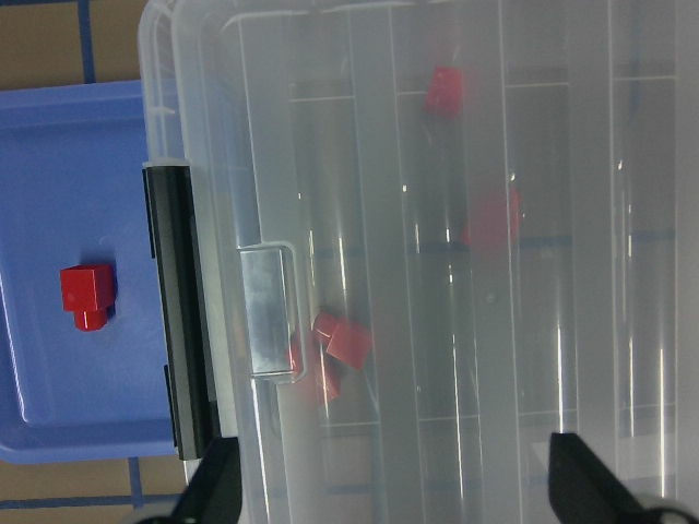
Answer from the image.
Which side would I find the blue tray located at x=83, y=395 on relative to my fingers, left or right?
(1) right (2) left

(2) left

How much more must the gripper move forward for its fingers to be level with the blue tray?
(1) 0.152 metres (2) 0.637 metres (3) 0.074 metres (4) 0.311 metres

(4) 0.311 metres

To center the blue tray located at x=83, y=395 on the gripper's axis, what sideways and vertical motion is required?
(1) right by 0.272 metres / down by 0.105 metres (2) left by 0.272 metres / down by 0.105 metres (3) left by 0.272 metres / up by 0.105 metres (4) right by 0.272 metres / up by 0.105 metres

(2) left by 0.272 metres / down by 0.105 metres

